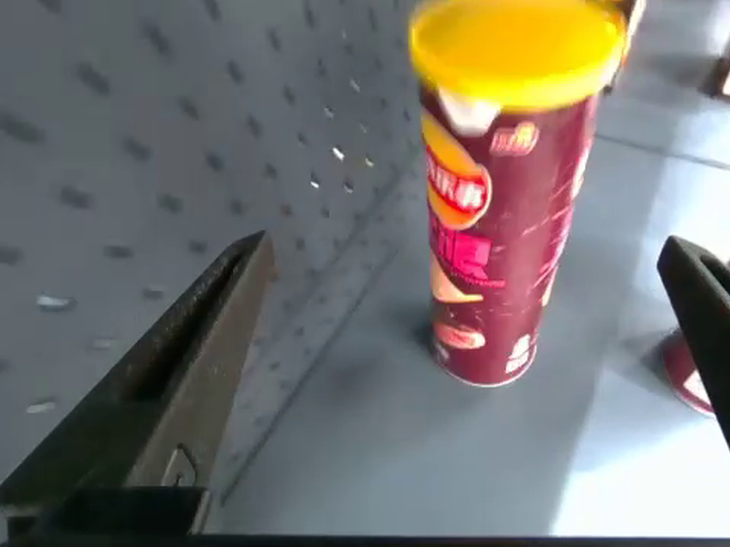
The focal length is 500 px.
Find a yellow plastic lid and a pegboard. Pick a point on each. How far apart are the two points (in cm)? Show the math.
Yellow plastic lid: at (515, 52), depth ≈ 14.7 cm
Pegboard: at (168, 125), depth ≈ 16.5 cm
Offset across the image ≈ 11.4 cm
Depth offset = 16.5 - 14.7 = 1.8 cm
Straight-line distance = √(offset across the image² + depth offset²) = √(11.4² + 1.8²) = 11.5 cm
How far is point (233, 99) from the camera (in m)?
0.19
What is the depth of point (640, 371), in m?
0.30
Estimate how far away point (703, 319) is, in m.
0.10
